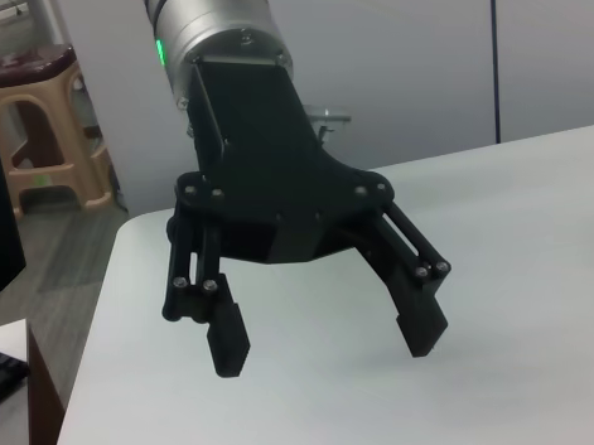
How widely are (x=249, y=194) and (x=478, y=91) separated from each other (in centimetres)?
52.1

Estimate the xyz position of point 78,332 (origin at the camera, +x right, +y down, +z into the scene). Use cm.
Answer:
(-56.3, 28.3, 195.7)

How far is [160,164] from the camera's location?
78.9 cm

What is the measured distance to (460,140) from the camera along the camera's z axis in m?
0.801

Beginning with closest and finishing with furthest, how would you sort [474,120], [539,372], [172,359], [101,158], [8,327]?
[539,372], [172,359], [474,120], [8,327], [101,158]

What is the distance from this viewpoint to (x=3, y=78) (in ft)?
7.677

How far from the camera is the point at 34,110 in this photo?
8.243 ft

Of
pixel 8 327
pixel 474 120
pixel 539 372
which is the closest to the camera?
pixel 539 372

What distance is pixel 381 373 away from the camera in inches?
19.09

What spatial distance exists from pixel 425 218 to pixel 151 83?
29.8cm

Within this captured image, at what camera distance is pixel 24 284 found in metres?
2.224

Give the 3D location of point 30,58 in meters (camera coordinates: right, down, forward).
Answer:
(-0.839, -0.516, 2.428)

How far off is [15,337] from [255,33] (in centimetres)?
75.1

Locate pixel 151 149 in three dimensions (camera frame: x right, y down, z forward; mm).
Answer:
(-148, -75, 780)

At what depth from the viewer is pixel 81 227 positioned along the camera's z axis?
2.476 m

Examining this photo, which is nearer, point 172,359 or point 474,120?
point 172,359

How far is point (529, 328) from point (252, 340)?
7.33 inches

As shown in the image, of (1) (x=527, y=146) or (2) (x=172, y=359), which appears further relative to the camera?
(1) (x=527, y=146)

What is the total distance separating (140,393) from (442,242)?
0.850ft

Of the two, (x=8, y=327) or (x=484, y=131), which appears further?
(x=8, y=327)

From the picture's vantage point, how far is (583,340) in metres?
0.479

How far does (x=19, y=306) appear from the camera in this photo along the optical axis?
6.965 feet

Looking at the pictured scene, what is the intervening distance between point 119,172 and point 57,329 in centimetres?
131.7
